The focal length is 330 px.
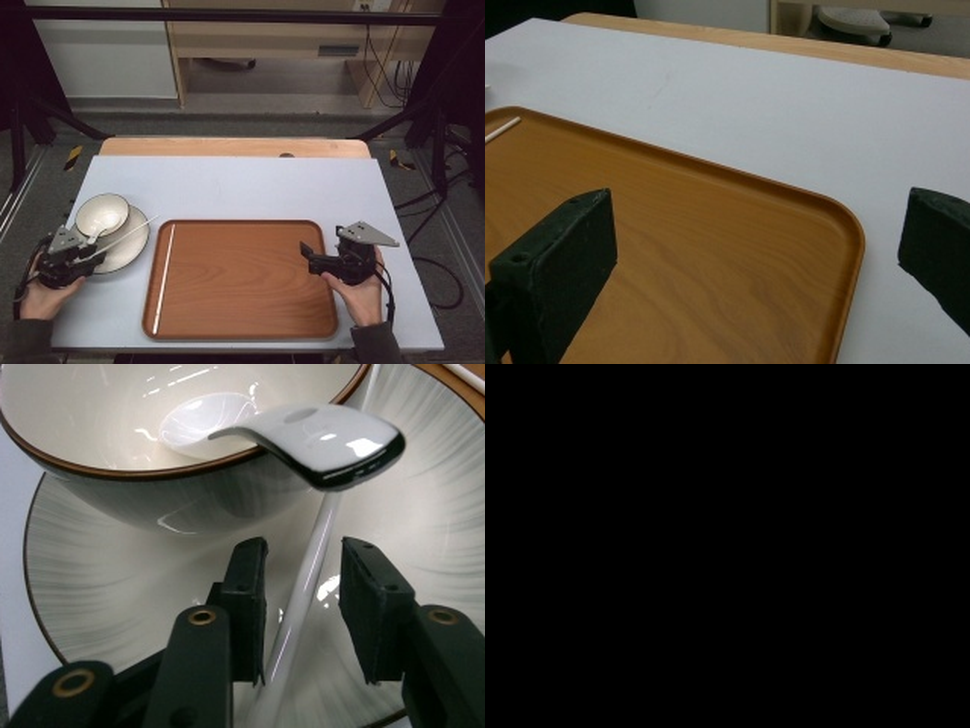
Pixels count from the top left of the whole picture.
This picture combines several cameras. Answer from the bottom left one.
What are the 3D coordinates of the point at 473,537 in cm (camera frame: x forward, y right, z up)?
(11.3, 8.4, 0.3)

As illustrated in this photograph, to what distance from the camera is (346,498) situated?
0.142 meters

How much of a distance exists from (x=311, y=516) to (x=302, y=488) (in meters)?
0.048

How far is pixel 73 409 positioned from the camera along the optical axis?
118 millimetres

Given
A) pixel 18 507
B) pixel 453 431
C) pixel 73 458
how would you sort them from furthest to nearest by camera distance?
1. pixel 18 507
2. pixel 453 431
3. pixel 73 458

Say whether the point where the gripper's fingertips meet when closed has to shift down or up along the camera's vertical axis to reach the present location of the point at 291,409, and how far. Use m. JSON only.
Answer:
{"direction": "up", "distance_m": 0.035}

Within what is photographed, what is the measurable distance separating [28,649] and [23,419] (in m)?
0.090

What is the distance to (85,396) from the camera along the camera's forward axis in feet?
0.400

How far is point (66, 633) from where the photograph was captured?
11.1 cm

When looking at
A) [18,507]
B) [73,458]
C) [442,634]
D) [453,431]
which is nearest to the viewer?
[442,634]

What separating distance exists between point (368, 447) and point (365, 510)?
0.315 ft

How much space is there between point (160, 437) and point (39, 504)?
0.177 feet

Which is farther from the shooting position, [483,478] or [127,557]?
[127,557]

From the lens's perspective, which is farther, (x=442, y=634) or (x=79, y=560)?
(x=79, y=560)

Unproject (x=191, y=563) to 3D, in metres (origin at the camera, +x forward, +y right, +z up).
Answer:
(0.140, -0.021, -0.007)

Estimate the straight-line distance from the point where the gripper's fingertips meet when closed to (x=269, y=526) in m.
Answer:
0.035

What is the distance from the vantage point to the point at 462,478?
0.125m

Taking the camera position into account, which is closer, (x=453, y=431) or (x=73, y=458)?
(x=73, y=458)

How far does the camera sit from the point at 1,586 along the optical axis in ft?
0.511

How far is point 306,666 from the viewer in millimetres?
110

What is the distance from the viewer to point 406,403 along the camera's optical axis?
14.5cm

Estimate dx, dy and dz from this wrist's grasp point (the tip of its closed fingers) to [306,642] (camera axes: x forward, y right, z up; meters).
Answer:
(0.004, 0.004, -0.027)

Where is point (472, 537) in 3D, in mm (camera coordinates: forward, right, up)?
(113, 84, 3)

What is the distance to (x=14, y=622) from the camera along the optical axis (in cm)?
14.6

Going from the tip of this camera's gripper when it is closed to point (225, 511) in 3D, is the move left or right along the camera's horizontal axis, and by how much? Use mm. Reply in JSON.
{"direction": "left", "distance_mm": 24}

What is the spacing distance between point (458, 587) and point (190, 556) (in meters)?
0.103
